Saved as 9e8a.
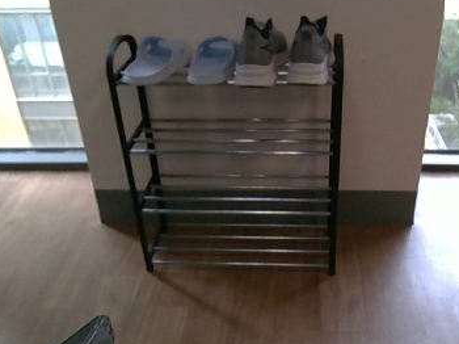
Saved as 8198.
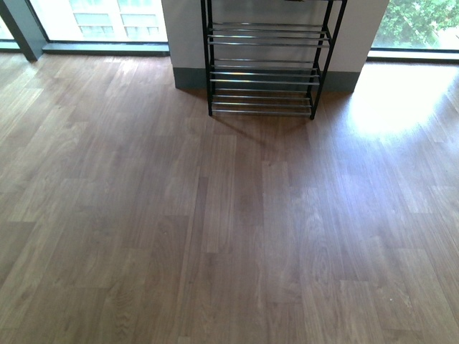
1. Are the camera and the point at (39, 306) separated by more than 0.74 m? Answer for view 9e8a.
yes
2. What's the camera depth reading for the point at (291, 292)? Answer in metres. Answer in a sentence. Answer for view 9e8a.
The point at (291, 292) appears at a camera distance of 1.22 m.
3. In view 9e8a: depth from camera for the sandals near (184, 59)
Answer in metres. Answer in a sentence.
From the lens, the sandals near (184, 59) is about 1.28 m away.
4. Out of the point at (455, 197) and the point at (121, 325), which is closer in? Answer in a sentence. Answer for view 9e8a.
The nearer to the camera, of the point at (455, 197) and the point at (121, 325), is the point at (121, 325).
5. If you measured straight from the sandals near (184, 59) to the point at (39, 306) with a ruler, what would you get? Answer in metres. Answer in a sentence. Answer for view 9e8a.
The distance separating the sandals near (184, 59) and the point at (39, 306) is roughly 0.67 m.
